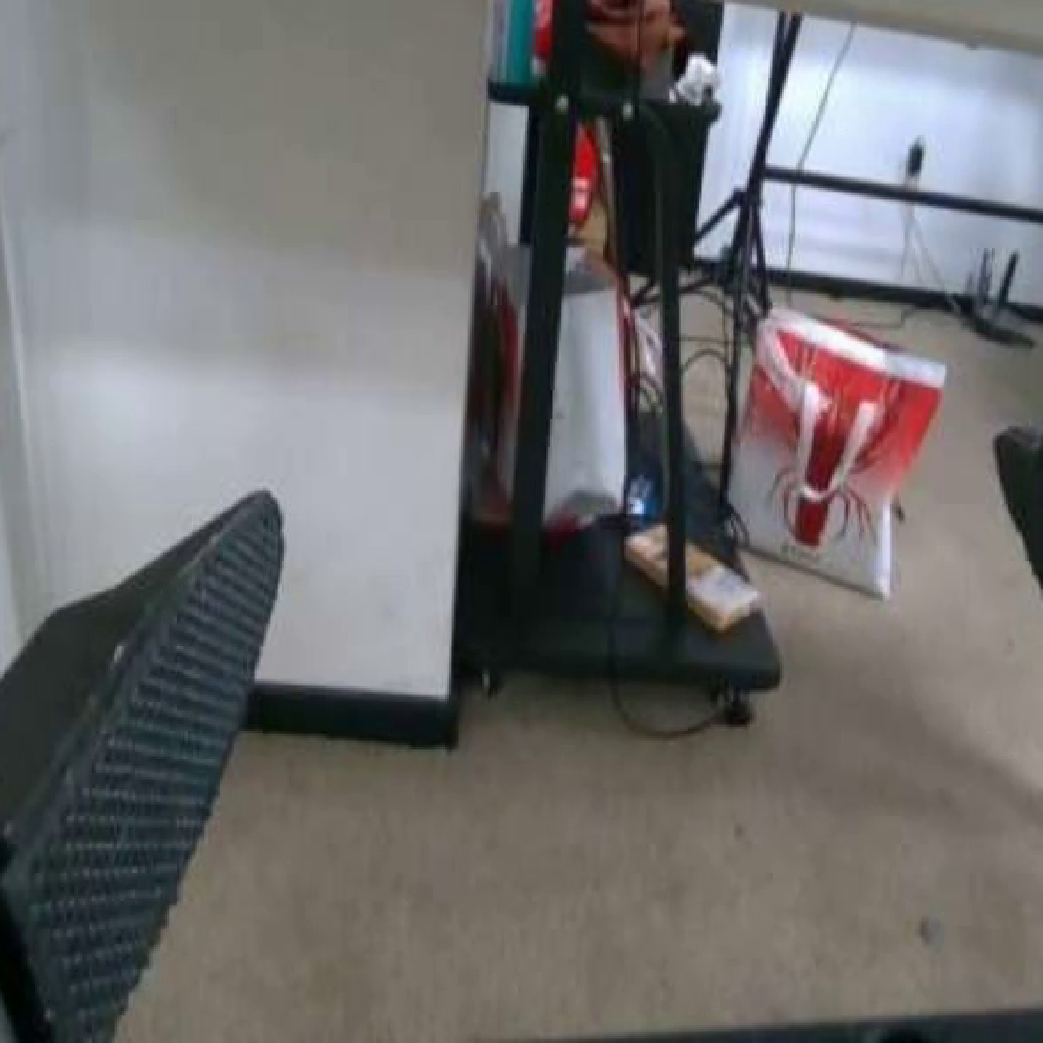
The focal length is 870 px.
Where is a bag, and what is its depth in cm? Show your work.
Position in the image: (841, 407)
Edge pixels: (740, 429), (905, 471)
Apparent size = sqrt((905 - 740)^2 + (471 - 429)^2) = 170 px
Actual size: about 26.0 cm
Depth = focal length * actual size / apparent size = 870 * 26.0 / 170 = 133.1 cm
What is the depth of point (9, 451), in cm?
79.3
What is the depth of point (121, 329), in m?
0.85
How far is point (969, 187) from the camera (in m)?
3.04
